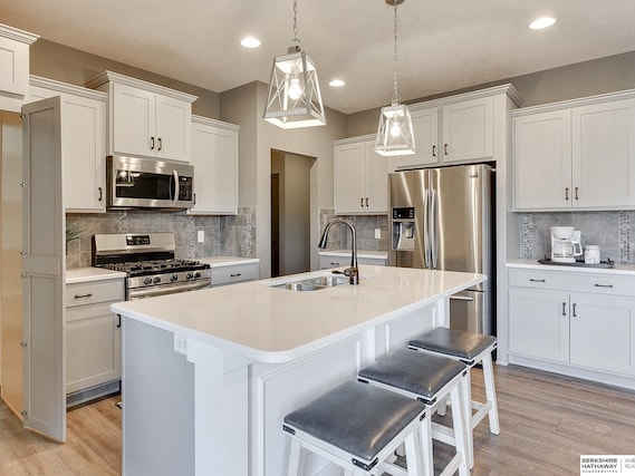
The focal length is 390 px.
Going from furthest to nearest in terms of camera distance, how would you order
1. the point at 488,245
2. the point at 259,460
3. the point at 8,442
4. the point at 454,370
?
the point at 488,245, the point at 8,442, the point at 454,370, the point at 259,460

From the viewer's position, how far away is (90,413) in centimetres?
267

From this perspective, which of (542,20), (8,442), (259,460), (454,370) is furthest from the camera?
(542,20)

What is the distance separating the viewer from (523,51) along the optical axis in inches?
137

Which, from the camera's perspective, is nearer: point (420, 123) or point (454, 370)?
point (454, 370)

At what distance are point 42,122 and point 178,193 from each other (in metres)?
1.32

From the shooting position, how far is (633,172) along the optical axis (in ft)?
10.8

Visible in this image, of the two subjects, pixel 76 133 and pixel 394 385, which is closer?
pixel 394 385

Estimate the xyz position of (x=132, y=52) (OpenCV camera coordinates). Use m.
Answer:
(-1.60, -1.60, 3.36)

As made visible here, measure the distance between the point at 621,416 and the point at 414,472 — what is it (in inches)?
82.1

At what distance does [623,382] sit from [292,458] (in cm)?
305

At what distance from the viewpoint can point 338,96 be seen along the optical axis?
15.3 feet

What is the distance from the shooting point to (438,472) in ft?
6.74

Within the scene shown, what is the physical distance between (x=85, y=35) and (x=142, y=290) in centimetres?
205

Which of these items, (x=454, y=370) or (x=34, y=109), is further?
(x=34, y=109)

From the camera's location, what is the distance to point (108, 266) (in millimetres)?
3182

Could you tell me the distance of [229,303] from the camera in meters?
1.71

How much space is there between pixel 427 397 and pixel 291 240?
4.53 meters

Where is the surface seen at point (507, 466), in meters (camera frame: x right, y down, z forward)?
(1.00, 1.21, 2.12)

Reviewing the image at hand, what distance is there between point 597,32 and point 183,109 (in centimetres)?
350

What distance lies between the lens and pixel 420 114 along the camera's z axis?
4147 millimetres

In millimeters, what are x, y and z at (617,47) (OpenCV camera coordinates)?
(2537, -1614, 3432)

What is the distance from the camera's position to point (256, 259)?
160 inches
